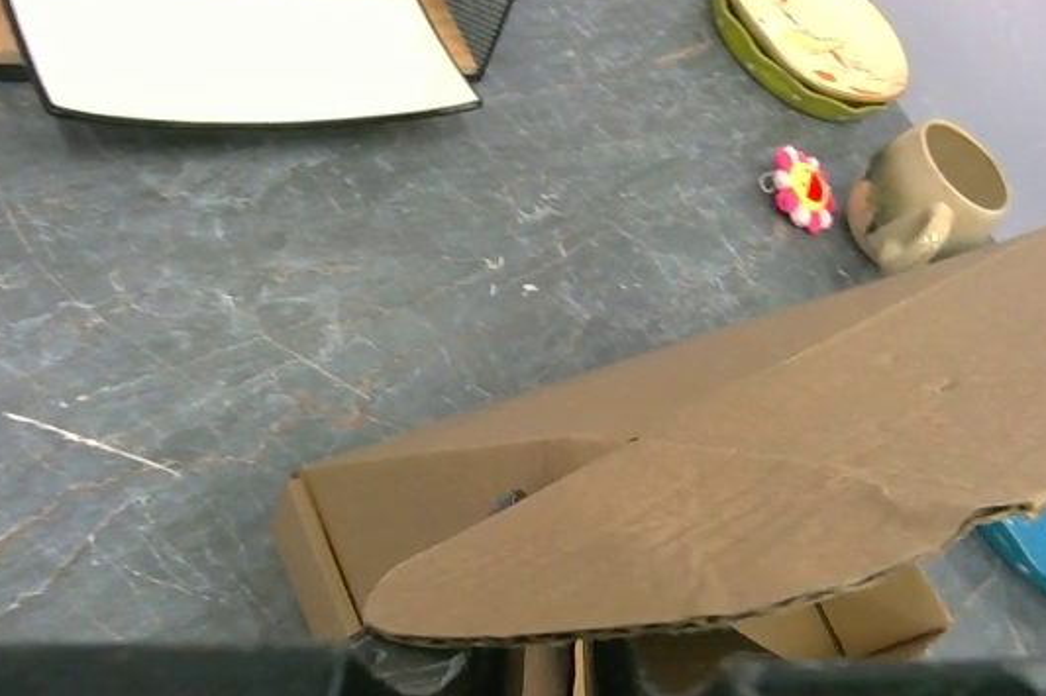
Could you tell me the width of the flower-shaped toy at 797,187? A rough figure will do.
=> The flower-shaped toy at 797,187 is approximately 6cm in width.
Compare the depth of the flower-shaped toy at 797,187 and the box at 758,477; which is closer to the camera?
=> Between the flower-shaped toy at 797,187 and the box at 758,477, the one closer to the camera is the box.
